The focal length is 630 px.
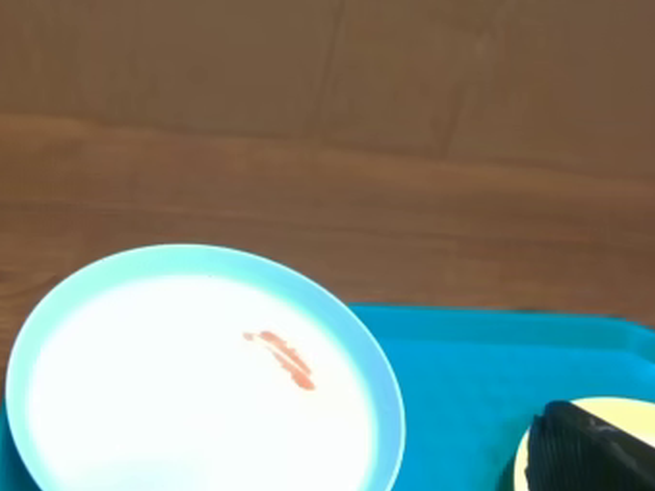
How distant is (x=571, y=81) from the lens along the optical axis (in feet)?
2.170

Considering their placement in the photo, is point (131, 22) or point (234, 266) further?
point (131, 22)

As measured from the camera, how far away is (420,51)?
0.601m

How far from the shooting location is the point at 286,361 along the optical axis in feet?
1.094

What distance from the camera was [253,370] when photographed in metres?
0.325

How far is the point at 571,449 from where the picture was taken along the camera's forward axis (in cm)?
9.4

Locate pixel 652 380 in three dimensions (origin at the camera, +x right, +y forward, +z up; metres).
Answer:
(0.193, 0.416, -0.080)

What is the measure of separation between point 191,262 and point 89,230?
0.102 meters

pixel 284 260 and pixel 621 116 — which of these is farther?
pixel 621 116

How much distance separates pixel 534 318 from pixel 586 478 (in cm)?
35.2

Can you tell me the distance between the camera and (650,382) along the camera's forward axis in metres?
0.415

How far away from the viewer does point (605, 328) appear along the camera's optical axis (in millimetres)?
440

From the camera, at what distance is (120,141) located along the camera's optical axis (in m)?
0.526

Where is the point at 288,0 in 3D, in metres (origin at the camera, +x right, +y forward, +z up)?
(-0.035, 0.543, 0.216)

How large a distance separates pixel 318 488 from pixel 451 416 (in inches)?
3.71

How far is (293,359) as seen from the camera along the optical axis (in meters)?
0.335

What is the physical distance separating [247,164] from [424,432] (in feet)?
0.962

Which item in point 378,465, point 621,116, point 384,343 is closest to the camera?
point 378,465

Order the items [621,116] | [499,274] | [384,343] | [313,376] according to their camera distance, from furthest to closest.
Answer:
1. [621,116]
2. [499,274]
3. [384,343]
4. [313,376]

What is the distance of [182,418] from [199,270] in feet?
0.306

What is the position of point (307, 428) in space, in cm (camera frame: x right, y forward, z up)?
(-1.1, 30.6, -8.7)

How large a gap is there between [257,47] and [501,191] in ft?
0.863
